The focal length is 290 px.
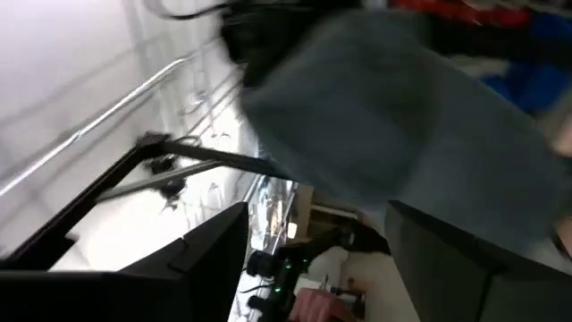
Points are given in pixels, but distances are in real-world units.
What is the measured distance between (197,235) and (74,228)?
2.275ft

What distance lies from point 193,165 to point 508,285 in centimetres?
74.1

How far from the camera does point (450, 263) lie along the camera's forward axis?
0.226 feet

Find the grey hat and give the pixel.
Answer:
(384, 116)

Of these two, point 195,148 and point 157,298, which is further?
point 195,148

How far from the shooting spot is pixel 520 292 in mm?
50

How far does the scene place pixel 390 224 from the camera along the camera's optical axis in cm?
10.0

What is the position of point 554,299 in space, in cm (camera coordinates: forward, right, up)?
(4.5, 4.2, -2.1)

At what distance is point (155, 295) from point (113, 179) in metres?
0.750

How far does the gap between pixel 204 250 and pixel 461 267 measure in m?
0.059

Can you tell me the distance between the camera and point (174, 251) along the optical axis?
0.066 m

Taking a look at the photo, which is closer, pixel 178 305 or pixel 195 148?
pixel 178 305

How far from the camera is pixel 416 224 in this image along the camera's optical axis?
0.083m

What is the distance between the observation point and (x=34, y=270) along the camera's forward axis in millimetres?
532

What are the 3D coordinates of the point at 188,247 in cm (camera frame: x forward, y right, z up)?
(6.8, -2.4, -2.0)

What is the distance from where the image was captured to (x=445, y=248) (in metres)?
0.070

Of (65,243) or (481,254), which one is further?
(65,243)

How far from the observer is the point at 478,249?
0.219 feet
